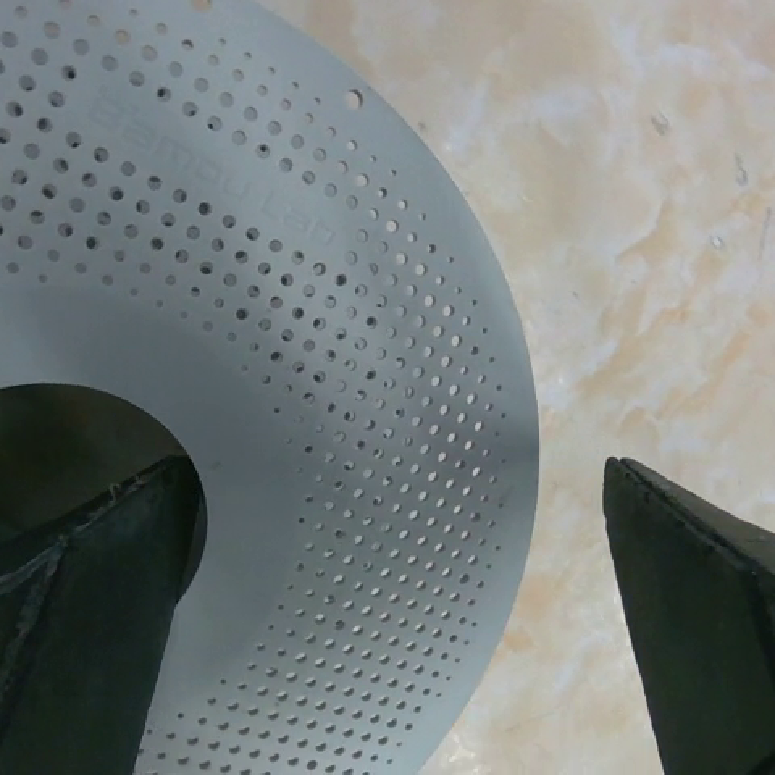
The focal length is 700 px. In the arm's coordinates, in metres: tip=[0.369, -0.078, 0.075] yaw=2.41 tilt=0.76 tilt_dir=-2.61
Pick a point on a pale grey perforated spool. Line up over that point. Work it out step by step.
Pale grey perforated spool: at (94, 194)
Where the gripper would land: (398, 478)
Gap right in the image ~ -0.056 m
Gap up in the image ~ 0.055 m
Image right, in the arm's axes = (cos(yaw), sin(yaw)) = (cos(2.41), sin(2.41)) = (-0.744, 0.668)
Image up, in the arm's axes = (-sin(yaw), cos(yaw)) = (-0.668, -0.744)
Move = gap right * image right + gap up * image up = -0.056 * (-0.744, 0.668) + 0.055 * (-0.668, -0.744) = (0.005, -0.078) m
New position = tip + move = (0.369, -0.078) + (0.005, -0.078) = (0.374, -0.156) m
Distance to move = sqrt(0.005**2 + (-0.078)**2) = 0.078 m
Lined up to begin with (within 0.02 m)? 0.078 >= 0.02, so no
